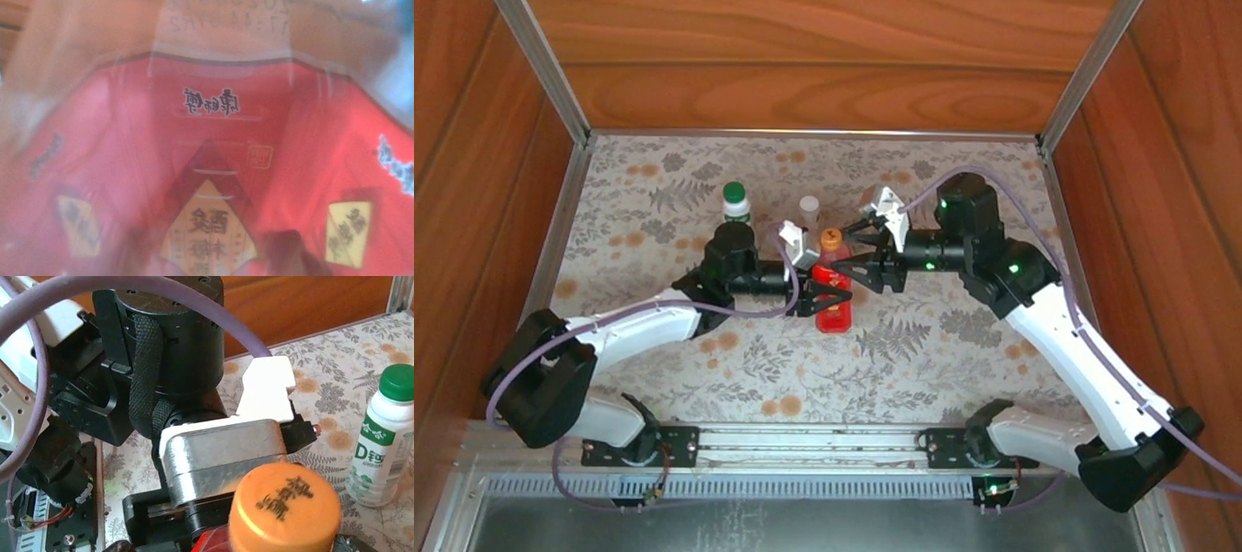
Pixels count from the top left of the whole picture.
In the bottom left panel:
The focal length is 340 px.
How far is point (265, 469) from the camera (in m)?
0.101
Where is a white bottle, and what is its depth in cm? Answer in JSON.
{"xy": [381, 453], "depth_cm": 37.7}
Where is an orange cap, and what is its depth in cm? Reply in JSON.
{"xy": [286, 510], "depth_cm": 9.2}
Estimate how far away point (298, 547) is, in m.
0.086
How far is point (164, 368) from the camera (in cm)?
18.4
